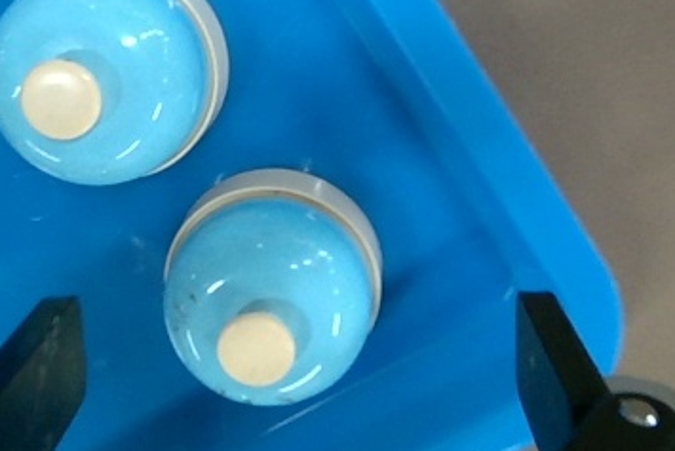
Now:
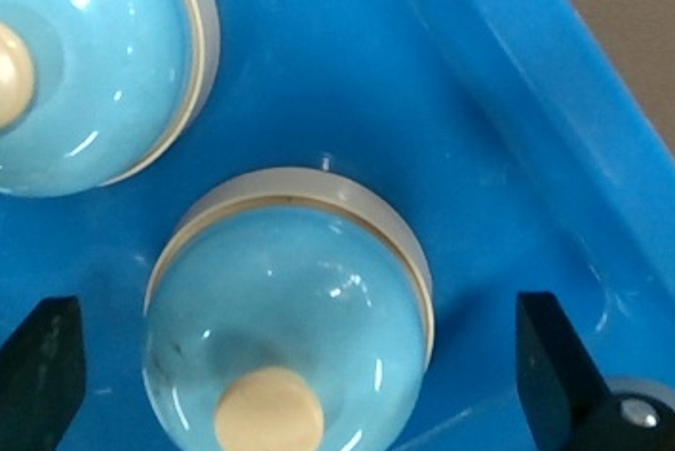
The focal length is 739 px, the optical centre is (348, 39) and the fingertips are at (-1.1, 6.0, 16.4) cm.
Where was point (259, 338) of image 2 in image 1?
[251, 291]
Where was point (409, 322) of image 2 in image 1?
[361, 285]
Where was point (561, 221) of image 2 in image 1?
[479, 217]
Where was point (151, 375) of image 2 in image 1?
[171, 318]
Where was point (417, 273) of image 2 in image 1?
[369, 249]
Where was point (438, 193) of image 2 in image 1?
[387, 190]
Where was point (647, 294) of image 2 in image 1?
[535, 275]
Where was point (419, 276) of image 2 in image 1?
[370, 252]
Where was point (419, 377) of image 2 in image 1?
[367, 326]
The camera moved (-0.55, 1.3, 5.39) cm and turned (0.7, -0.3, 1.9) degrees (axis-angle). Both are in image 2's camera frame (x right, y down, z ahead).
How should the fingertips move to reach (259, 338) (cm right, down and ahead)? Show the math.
Match in image 1: (251, 291)
Lens distortion: small
With the camera's turn undone = (251, 291) rotated by (-0.7, 0.3, -1.9) degrees = (263, 304)
Shift in y = 304 − 338 = -34 px
Pixels from centre = 304 − 39 = 265 px
Depth = (focal length × move down − pixels from centre × move ahead) ÷ shift = (739 × 1.3 − 265 × 5.39) ÷ (-34) = (960.7 − 1428.35) ÷ (-34) = -467.65 ÷ (-34) = 13.8 cm
Right of the camera = (x − centre x) × depth ÷ focal length = (259 − 348) × 13.8 ÷ 739 = -1.7 cm
Down from the camera = (y − centre y) × depth ÷ focal length = (338 − 39) × 13.8 ÷ 739 = 5.6 cm
Offset = (right, down, depth) − fingertips = (-1.7, 5.6, 13.8) − (-1.1, 6.0, 16.4) = (-0.6, -0.4, -2.6) cm
Is that point where the fingertips would close? maybe
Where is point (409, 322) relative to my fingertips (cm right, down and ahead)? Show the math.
Match in image 1: (361, 285)
Lens distortion: small
With the camera's turn undone = (361, 285) rotated by (-0.7, 0.3, -1.9) degrees = (373, 294)
Shift in x = 373 − 409 = -36 px
Pixels from centre = 373 − 348 = 25 px
Depth = (focal length × move right − pixels from centre × move ahead) ÷ shift = (739 × (-0.55) − 25 × 5.39) ÷ (-36) = (-406.45 − 134.75) ÷ (-36) = -541.2 ÷ (-36) = 15.0 cm
Right of the camera = (x − centre x) × depth ÷ focal length = (409 − 348) × 15.0 ÷ 739 = 1.2 cm
Down from the camera = (y − centre y) × depth ÷ focal length = (322 − 39) × 15.0 ÷ 739 = 5.7 cm
Offset = (right, down, depth) − fingertips = (1.2, 5.7, 15.0) − (-1.1, 6.0, 16.4) = (2.3, -0.3, -1.4) cm
Is that point where the fingertips would close? maybe
